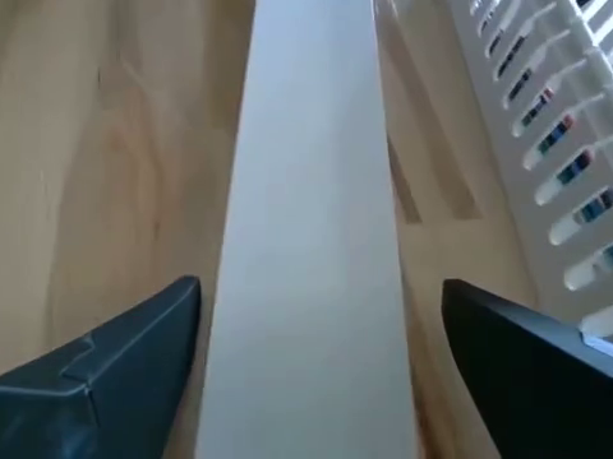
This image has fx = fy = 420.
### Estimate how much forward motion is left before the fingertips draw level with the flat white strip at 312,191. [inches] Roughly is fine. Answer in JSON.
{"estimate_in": 1}

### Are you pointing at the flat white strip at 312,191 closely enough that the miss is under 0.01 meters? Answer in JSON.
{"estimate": false}

